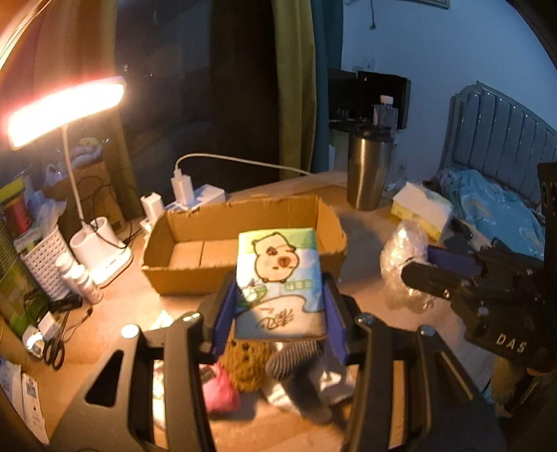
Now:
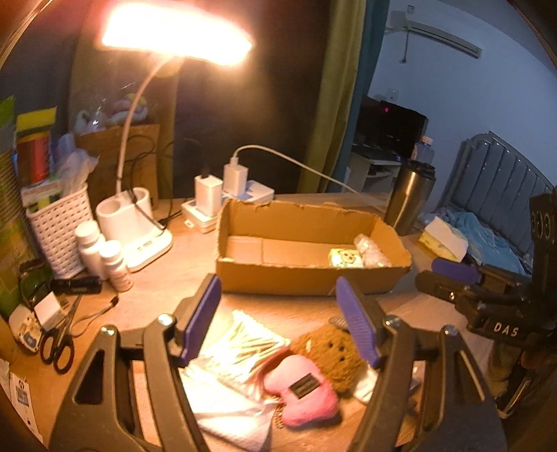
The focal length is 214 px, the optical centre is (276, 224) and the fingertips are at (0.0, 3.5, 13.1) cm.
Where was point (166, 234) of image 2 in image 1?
[127, 251]
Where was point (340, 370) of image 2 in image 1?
[245, 370]
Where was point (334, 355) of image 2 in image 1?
[237, 354]
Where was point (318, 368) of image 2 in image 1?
[219, 366]
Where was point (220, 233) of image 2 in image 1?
[148, 245]
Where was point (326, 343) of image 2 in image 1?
[230, 341]
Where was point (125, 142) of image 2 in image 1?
[74, 187]
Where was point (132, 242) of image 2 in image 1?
[100, 263]
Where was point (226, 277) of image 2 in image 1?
[161, 283]
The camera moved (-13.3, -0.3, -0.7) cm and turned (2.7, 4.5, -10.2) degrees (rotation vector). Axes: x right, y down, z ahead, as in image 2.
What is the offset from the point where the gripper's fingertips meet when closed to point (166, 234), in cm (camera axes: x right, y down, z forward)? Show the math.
Same point in image 1: (127, 251)
Lens distortion: too large to triangulate
Estimated depth ≈ 30.4 cm
Right of the camera ≈ -17.4 cm
Down from the camera ≈ 1.6 cm
Offset = (right, down, depth) - fingertips = (-17.4, 1.6, 30.4) - (0.0, 3.5, 13.1) = (-17.4, -1.9, 17.3) cm
Would closing now pinch that exact spot? no
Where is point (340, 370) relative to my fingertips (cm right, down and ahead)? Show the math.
Same point in image 1: (245, 370)
Lens distortion: too large to triangulate
Estimated depth ≈ 15.9 cm
Right of the camera ≈ 6.0 cm
Down from the camera ≈ 13.7 cm
Offset = (right, down, depth) - fingertips = (6.0, 13.7, 15.9) - (0.0, 3.5, 13.1) = (6.0, 10.2, 2.8) cm
Would closing now pinch that exact spot? no
